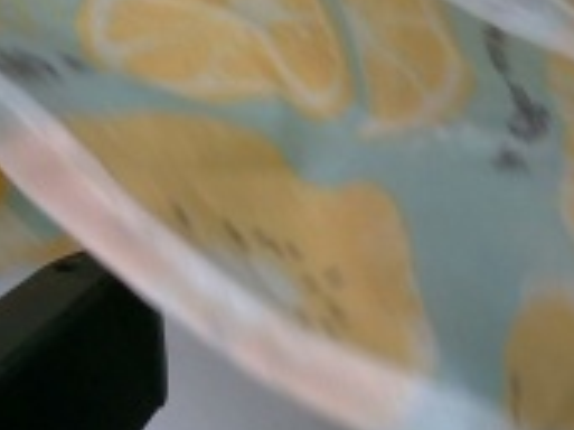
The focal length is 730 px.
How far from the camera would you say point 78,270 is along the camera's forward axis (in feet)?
0.280

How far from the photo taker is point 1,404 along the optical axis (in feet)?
0.224

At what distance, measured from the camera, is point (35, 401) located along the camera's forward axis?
72 millimetres

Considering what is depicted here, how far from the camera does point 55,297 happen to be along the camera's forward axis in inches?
3.11
